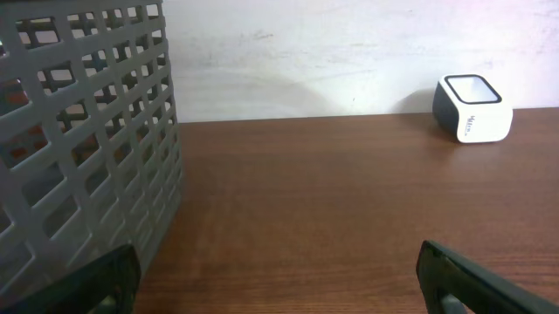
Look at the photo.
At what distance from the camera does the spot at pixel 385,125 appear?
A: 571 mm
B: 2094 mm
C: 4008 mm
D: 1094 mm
A

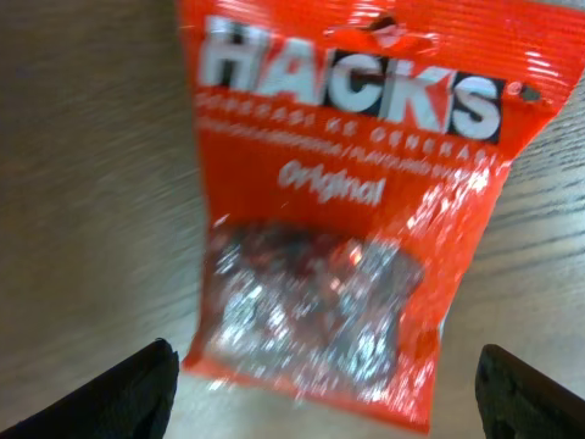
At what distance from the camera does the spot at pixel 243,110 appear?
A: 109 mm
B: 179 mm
A

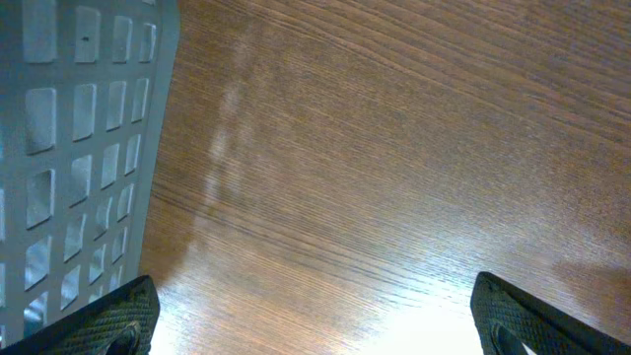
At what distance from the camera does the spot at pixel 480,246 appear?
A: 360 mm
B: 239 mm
B

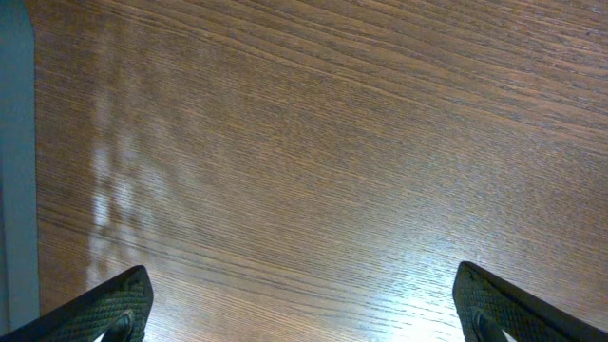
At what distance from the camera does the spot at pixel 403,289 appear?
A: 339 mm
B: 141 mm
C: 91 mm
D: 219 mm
D

